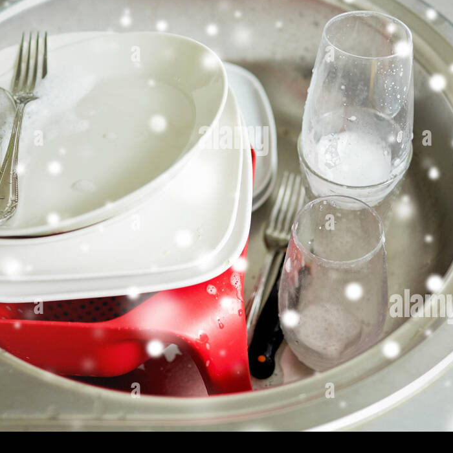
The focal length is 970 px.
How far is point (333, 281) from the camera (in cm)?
60.2
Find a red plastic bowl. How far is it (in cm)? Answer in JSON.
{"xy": [125, 330], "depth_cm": 60.1}
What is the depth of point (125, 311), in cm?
61.8
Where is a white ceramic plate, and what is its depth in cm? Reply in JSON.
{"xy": [72, 131], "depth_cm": 66.9}
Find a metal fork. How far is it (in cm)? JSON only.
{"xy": [22, 98], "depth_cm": 67.6}
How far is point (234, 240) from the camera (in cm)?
59.7
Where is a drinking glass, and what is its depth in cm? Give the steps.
Pixel: (359, 108)
Edges: (347, 194), (371, 12)
Apparent span = √((371 - 347)² + (194 - 12)²) = 184 px
Physical span ≈ 13.3 cm
Distance = focal length × physical span / apparent span = 970 × 13.3 / 184 = 70.1 cm
